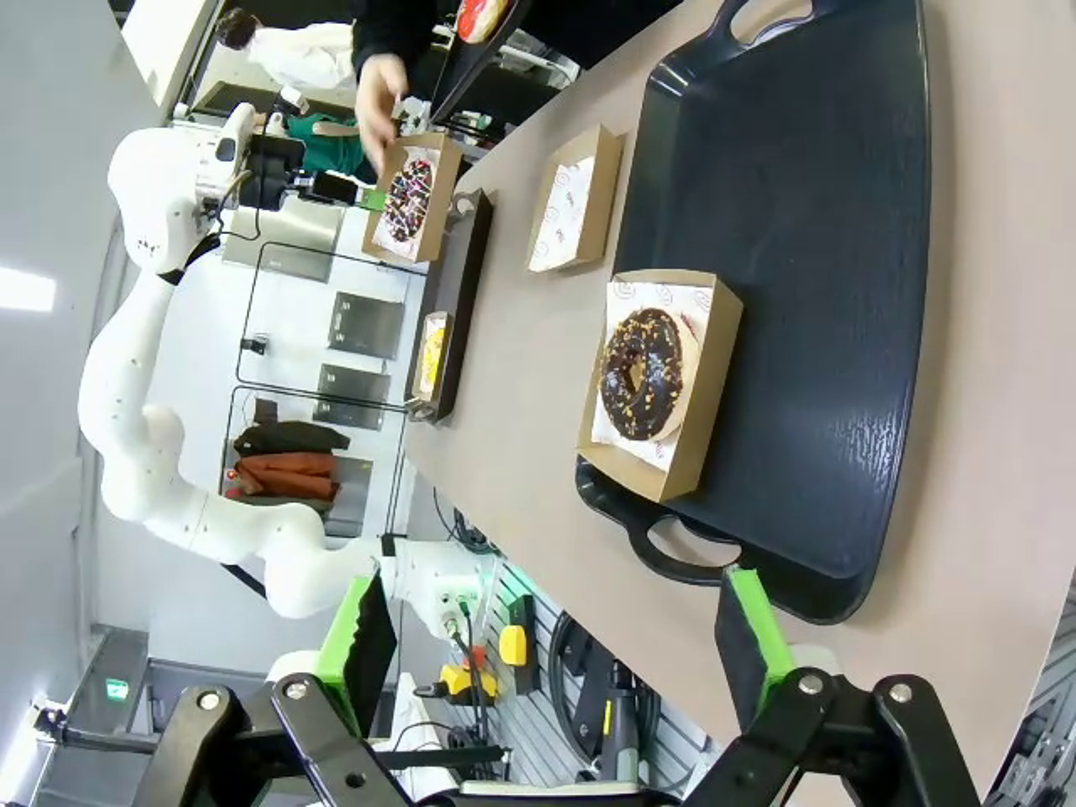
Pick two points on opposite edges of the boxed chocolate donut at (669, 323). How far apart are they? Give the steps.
Physical size ≈ 14.9 cm
Edge pixels: (636, 490), (680, 271)
Size in the image = √((680 − 636)² + (490 − 271)²) = 223 px
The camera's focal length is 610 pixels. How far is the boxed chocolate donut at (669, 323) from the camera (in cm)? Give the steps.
Depth = focal length × physical size / size in the image = 610 × 14.9 / 223 = 40.8 cm
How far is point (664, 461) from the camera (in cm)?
38.1
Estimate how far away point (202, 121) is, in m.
3.96
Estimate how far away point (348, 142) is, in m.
2.61
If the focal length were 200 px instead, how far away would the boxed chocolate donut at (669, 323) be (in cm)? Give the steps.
Depth = focal length × physical size / size in the image = 200 × 14.9 / 223 = 13.4 cm
